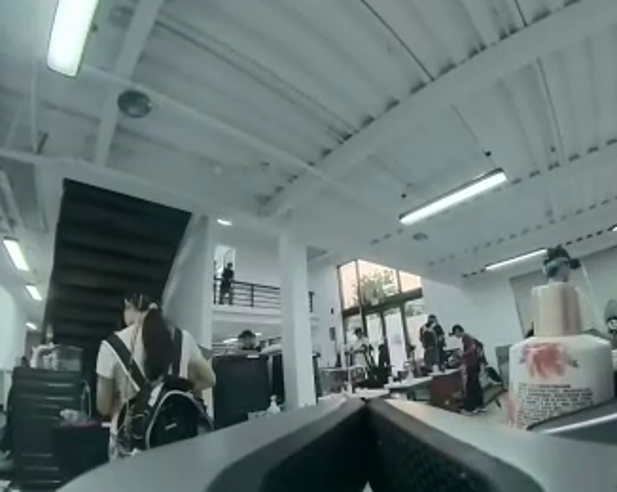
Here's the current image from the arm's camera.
Which is nearer in depth, pixel (279, 129) or pixel (544, 35)?
Pixel (544, 35)
How far apart, point to point, are pixel (279, 129) and pixel (273, 99)?
Approximately 0.30 m
Is pixel (578, 87) less than 1 m from the camera? (Y/N)
N
Does the gap between the lens and pixel (555, 186) exceed 1 m? (Y/N)
Y
Need depth of pixel (273, 99) from the camera.
Approximately 2.00 m
